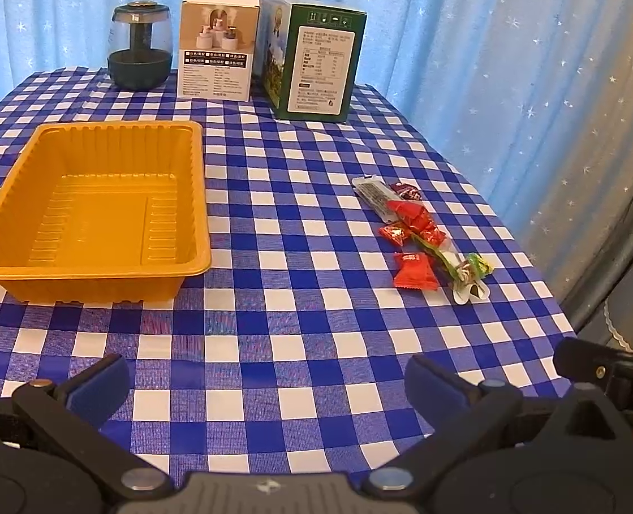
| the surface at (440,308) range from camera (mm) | 428 |
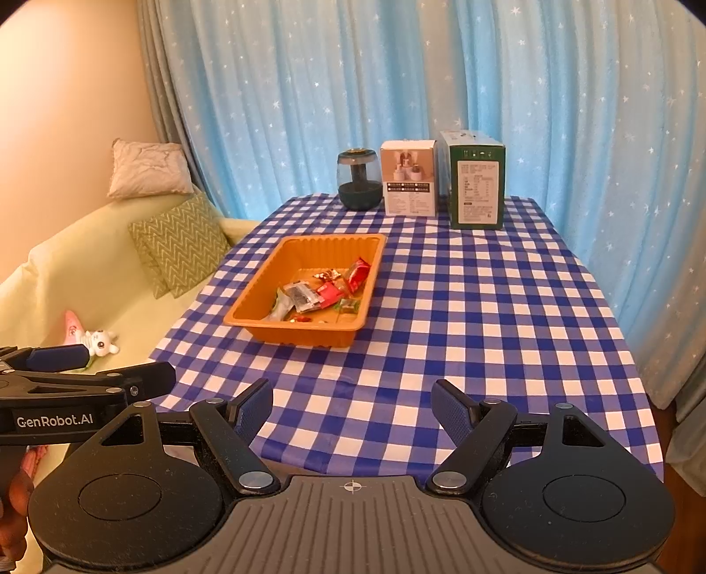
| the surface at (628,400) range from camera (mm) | 317 |
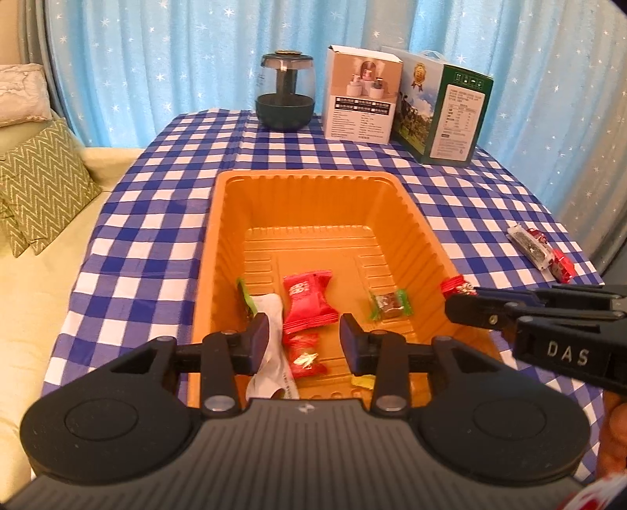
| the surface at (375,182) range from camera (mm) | 342 |
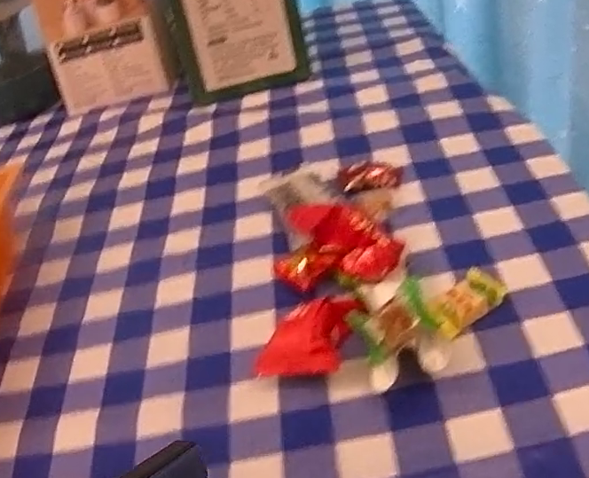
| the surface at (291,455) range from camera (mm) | 324 |
